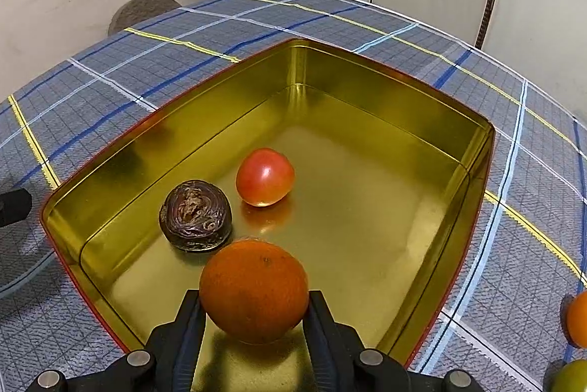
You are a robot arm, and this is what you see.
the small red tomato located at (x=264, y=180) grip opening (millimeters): 34
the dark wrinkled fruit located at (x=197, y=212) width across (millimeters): 40
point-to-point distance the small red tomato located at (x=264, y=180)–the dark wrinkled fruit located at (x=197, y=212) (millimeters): 40
